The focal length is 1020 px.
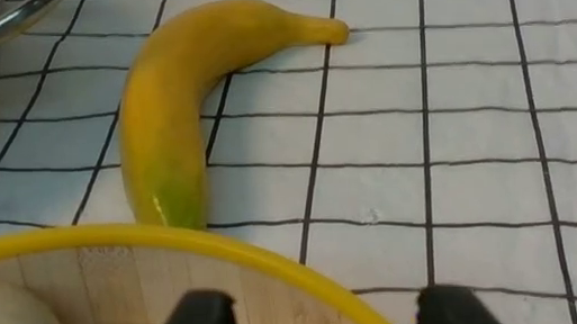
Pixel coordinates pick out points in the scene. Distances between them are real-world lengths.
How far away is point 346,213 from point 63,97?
17.7cm

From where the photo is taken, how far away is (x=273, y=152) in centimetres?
45.2

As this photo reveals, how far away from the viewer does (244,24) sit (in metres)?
0.50

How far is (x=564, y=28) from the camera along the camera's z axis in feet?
1.68

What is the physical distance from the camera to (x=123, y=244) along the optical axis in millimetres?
322

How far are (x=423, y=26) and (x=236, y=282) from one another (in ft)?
0.81

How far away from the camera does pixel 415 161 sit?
0.43 metres

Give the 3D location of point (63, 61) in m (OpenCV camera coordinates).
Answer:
(-0.120, -0.054, 0.542)

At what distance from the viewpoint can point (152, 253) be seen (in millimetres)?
324

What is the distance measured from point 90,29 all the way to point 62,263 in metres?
0.27

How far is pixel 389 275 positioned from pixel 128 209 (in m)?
0.12

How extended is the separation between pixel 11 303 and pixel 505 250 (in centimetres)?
18.2

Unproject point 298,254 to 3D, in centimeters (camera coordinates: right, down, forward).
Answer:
(0.4, 3.6, 39.5)

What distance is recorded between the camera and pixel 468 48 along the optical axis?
505mm

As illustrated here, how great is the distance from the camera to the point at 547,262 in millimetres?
376

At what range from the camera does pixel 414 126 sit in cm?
45.6

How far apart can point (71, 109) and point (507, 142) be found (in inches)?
8.29

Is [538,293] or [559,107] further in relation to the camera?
[559,107]

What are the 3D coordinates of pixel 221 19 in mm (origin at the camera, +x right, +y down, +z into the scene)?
(-33, -70, 496)
